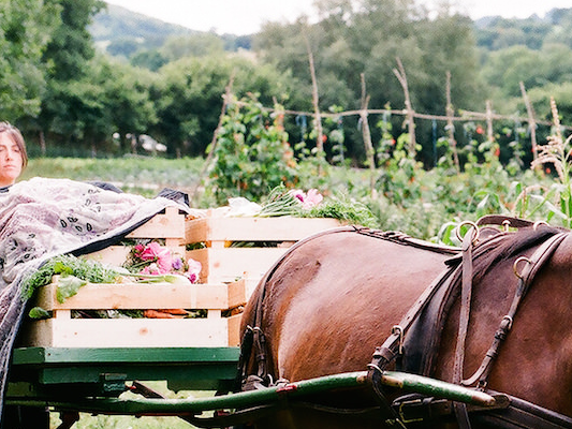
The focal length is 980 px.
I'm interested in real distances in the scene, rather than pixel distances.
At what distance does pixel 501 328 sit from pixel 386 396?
39 centimetres

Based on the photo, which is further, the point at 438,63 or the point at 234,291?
the point at 438,63

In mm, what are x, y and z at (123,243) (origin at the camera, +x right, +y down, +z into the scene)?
(-673, 124, 4094)

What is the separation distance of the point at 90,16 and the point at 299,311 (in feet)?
118

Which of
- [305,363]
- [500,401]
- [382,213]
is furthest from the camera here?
[382,213]

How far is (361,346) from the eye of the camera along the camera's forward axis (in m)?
2.99

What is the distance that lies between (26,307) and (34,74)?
22.3 metres

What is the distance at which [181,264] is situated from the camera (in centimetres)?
417

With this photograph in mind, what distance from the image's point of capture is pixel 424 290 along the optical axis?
2.97 metres

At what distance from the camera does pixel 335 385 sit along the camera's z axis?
2742 mm

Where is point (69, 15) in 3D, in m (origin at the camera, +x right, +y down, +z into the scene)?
(-8.09, -7.43, 37.24)

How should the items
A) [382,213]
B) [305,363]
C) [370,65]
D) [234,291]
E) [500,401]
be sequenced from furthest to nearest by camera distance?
[370,65] → [382,213] → [234,291] → [305,363] → [500,401]

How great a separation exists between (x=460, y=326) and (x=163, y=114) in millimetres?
40217

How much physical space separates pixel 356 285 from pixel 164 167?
85.8 ft

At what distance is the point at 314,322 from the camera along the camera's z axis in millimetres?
3298

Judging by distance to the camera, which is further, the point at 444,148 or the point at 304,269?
the point at 444,148

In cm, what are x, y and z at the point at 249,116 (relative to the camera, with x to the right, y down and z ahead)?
(-36, -98, 980)

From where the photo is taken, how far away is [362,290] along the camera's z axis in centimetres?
321

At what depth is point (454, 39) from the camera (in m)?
45.9

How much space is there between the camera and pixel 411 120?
34.7ft

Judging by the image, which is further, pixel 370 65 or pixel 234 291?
pixel 370 65

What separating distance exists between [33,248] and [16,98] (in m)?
18.9

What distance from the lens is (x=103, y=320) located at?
3.54 meters
